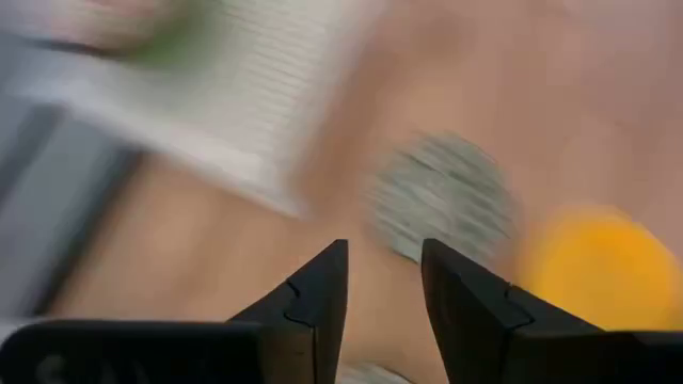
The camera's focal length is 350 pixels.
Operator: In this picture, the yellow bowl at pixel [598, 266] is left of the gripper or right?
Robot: right
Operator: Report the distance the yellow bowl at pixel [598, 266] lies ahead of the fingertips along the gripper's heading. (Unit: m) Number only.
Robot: 0.174
